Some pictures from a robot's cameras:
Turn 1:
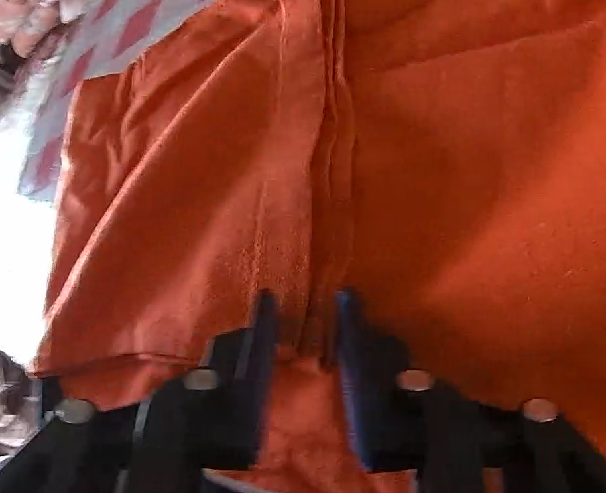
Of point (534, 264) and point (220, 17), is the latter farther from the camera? Yep
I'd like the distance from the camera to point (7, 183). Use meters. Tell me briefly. Around 1.088 m.
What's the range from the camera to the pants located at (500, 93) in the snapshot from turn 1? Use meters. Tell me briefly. Close to 0.108 m.
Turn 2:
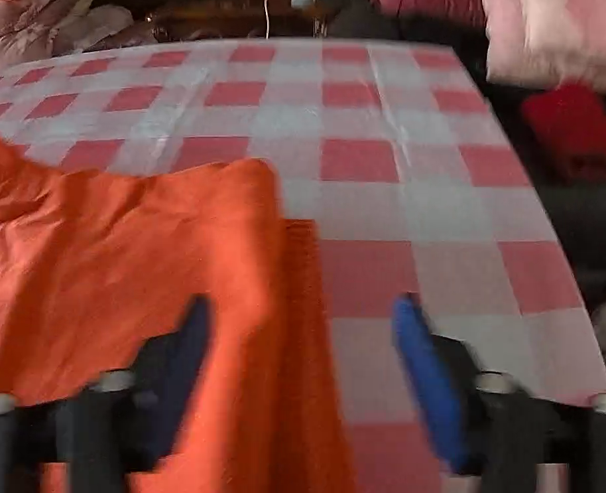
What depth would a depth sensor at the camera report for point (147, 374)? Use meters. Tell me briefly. 0.081 m or so.
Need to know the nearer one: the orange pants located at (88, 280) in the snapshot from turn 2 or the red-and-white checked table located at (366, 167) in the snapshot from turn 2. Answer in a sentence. Pretty sure it's the orange pants.
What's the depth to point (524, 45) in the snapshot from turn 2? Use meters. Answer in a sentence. The depth is 0.633 m.
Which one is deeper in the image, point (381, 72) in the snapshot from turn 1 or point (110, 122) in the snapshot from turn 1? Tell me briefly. Looks like point (110, 122) in the snapshot from turn 1.
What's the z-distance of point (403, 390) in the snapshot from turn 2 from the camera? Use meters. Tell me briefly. 0.183 m, roughly.
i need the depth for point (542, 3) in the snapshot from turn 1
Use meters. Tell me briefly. About 0.103 m.
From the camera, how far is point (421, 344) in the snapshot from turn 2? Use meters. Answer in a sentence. The camera is 0.096 m from point (421, 344) in the snapshot from turn 2.
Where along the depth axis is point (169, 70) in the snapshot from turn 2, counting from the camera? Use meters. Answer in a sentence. The camera is 0.439 m from point (169, 70) in the snapshot from turn 2.
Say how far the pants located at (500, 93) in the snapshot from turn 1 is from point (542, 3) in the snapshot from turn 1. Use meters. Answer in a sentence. They're about 0.041 m apart.
